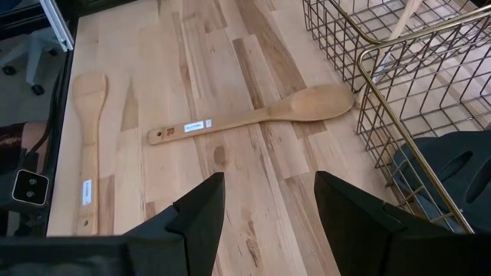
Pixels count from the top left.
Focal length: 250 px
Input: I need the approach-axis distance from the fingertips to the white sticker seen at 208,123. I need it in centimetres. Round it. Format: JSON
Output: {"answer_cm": 26}
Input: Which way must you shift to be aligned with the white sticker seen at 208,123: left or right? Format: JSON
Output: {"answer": "left"}
